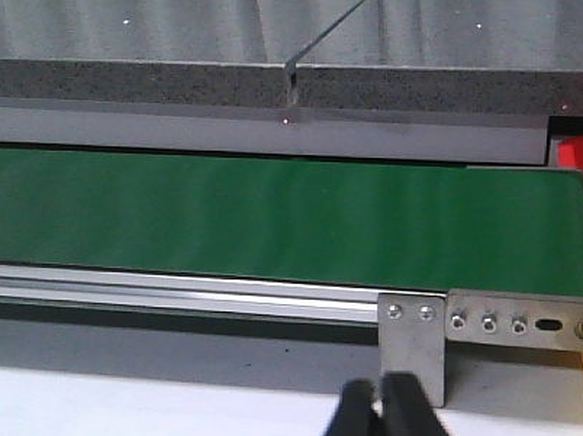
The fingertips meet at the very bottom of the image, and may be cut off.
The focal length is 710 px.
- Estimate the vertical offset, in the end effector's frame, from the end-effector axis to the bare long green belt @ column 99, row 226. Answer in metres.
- You'd move 0.067 m down.
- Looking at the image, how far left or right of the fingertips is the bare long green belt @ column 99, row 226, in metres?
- About 0.162 m to the left.
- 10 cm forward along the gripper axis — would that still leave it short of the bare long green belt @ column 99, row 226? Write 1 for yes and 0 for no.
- 1
